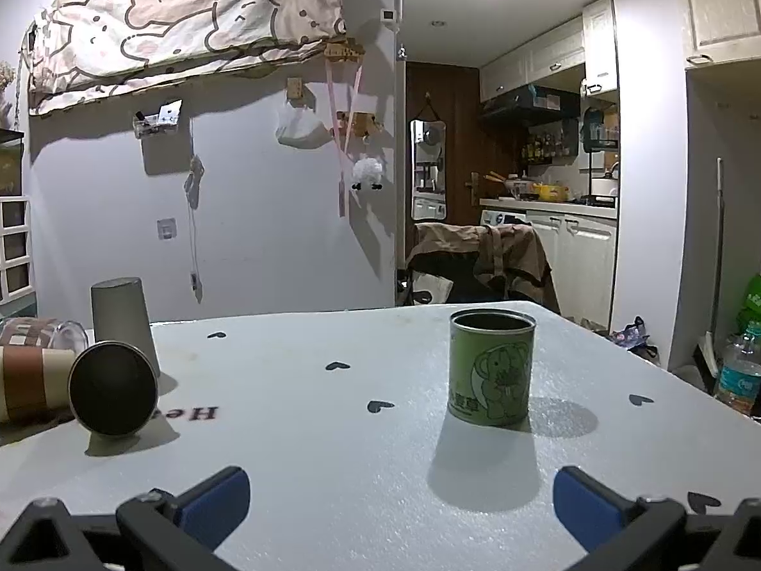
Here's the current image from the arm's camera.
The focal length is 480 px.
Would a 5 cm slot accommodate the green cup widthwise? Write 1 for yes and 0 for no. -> 0
